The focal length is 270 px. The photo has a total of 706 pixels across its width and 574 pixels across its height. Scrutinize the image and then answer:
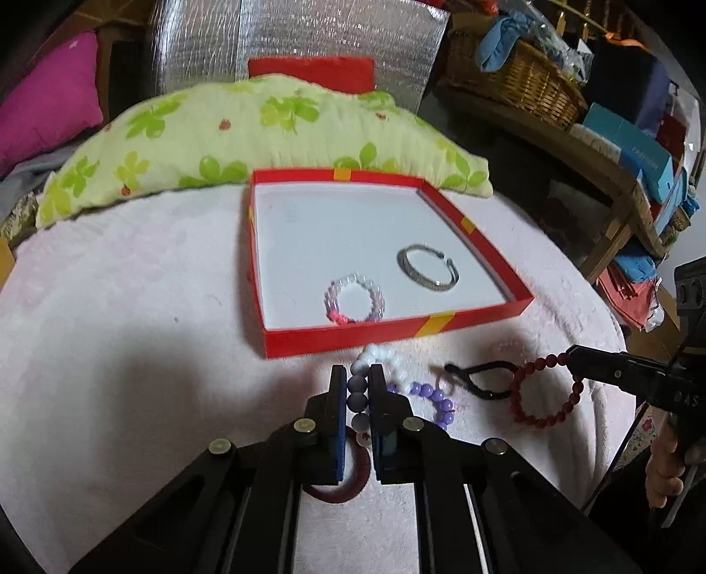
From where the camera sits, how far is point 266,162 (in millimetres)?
328

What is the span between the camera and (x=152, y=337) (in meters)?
0.163

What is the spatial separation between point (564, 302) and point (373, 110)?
44.9 centimetres

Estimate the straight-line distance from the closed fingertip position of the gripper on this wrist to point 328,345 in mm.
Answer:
53

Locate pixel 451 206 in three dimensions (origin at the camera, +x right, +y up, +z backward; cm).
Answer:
(14.0, 13.6, -34.9)

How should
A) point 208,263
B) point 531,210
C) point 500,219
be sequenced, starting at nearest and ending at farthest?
point 208,263, point 500,219, point 531,210

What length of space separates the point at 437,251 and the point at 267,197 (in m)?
0.216

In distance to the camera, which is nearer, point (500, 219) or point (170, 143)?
point (170, 143)

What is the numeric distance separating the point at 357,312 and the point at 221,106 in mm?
372

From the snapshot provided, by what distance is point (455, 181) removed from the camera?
458 mm

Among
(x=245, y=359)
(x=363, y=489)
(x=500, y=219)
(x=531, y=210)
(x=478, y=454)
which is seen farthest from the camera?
(x=531, y=210)

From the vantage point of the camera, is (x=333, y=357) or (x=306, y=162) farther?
(x=306, y=162)

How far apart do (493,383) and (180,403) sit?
233mm

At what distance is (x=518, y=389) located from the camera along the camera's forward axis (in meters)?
0.177

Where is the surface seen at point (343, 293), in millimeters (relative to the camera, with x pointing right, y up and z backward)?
(-7, 8, -223)

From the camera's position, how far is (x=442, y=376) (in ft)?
0.627

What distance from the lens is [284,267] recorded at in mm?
231

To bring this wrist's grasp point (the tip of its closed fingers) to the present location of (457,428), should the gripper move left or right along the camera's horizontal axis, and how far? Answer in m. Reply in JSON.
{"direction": "right", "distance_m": 0.073}

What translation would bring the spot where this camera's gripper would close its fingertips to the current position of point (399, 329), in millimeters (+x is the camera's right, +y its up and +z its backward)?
(33, 16, -58)

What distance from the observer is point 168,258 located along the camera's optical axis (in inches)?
8.58

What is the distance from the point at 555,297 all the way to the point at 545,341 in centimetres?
11.8

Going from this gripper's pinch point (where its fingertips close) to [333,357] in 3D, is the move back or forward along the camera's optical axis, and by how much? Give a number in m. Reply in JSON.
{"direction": "forward", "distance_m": 0.056}

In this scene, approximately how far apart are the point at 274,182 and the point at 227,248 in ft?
0.464

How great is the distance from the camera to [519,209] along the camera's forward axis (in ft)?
1.862

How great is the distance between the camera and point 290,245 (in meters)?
0.253

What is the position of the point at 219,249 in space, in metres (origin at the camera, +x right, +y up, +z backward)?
(-0.131, 0.053, -0.240)

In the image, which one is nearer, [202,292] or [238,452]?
[238,452]
